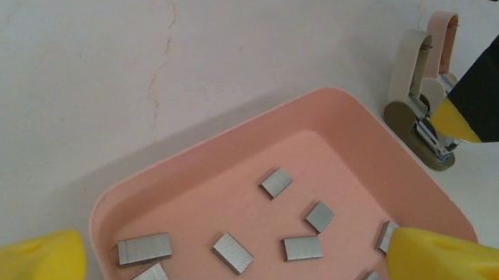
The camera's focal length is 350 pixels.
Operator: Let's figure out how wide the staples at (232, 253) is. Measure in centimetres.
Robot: About 1.3 centimetres across.
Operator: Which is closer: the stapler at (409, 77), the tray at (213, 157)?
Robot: The closer one is the tray.
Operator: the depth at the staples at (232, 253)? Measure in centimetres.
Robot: The camera is 19.2 centimetres from the staples at (232, 253).
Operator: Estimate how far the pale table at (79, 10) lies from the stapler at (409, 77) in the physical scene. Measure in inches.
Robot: Looks like 10.2 inches.
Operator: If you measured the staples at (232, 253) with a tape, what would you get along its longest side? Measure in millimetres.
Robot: Probably 21 millimetres.
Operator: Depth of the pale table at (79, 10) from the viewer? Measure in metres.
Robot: Roughly 0.278 metres.
